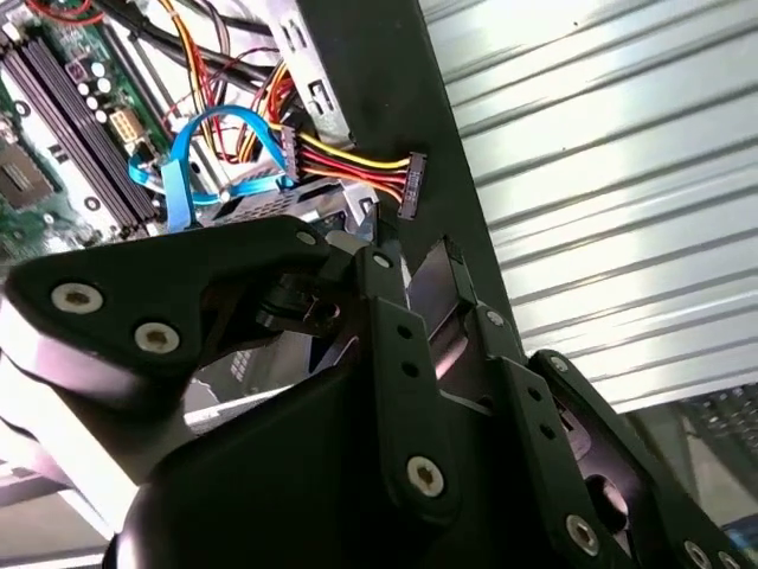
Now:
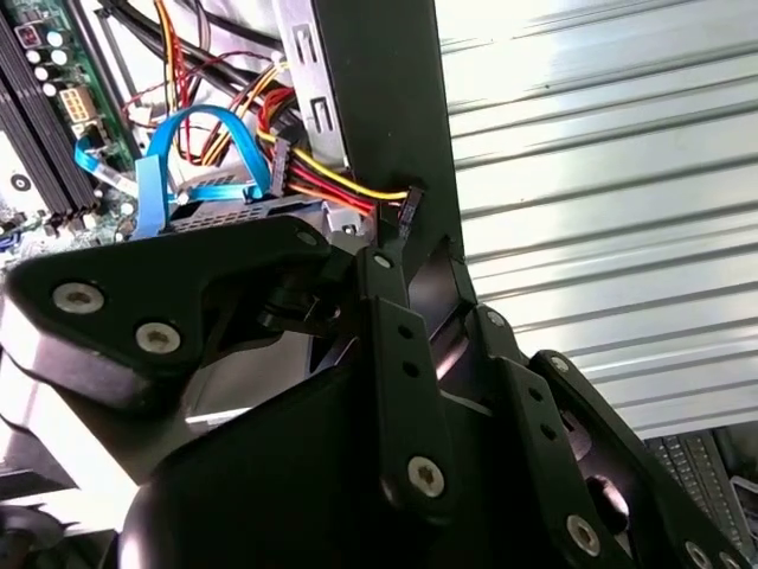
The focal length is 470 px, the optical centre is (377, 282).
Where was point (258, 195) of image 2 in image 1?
[290, 183]
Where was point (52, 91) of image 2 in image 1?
[104, 117]
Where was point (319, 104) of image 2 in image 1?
[316, 87]
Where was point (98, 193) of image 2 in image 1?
[156, 203]
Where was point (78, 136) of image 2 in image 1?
[131, 154]
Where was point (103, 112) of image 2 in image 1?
[149, 128]
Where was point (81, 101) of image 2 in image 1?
[128, 122]
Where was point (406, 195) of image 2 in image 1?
[409, 161]
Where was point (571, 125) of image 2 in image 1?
[607, 60]
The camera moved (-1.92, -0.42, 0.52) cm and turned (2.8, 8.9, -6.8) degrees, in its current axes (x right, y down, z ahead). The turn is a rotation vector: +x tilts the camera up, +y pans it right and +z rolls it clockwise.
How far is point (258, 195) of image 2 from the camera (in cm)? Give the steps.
In image 1: (290, 183)
Lens distortion: small
Without the rotation = (290, 183) rotated by (-2.8, -8.9, 6.8) degrees = (225, 189)
Parallax in x = 225 − 258 = -33 px
Pixels from centre = 225 − 377 = -152 px
Depth = (focal length × move right − pixels from centre × move ahead) ÷ parallax = (470 × (-1.92) − (-152) × 0.52) ÷ (-33) = (-902.4 − (-79.04)) ÷ (-33) = -823.36 ÷ (-33) = 25.0 cm
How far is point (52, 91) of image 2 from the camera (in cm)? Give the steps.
In image 1: (104, 117)
Lens distortion: small
Without the rotation = (104, 117) rotated by (-2.8, -8.9, 6.8) degrees = (26, 88)
Parallax in x = 26 − 52 = -26 px
Pixels from centre = 26 − 377 = -351 px
Depth = (focal length × move right − pixels from centre × move ahead) ÷ parallax = (470 × (-1.92) − (-351) × 0.52) ÷ (-26) = (-902.4 − (-182.52)) ÷ (-26) = -719.88 ÷ (-26) = 27.7 cm
